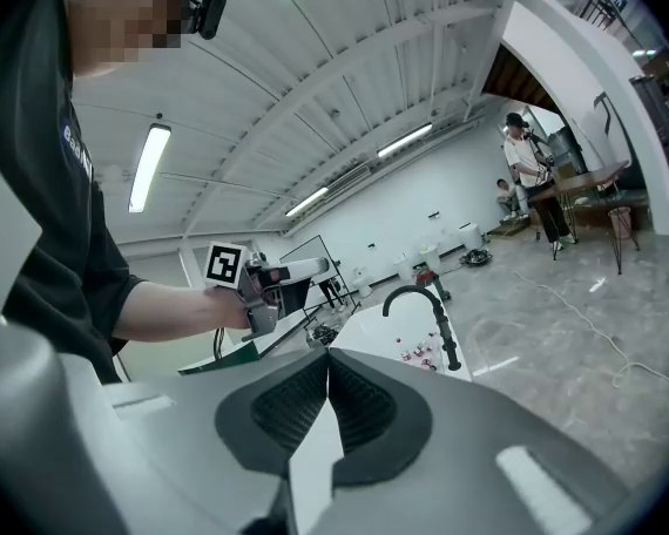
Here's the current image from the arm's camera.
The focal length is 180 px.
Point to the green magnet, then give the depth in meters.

green magnet not visible

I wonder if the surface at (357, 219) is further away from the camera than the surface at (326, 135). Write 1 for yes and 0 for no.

1

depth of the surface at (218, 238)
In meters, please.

3.51

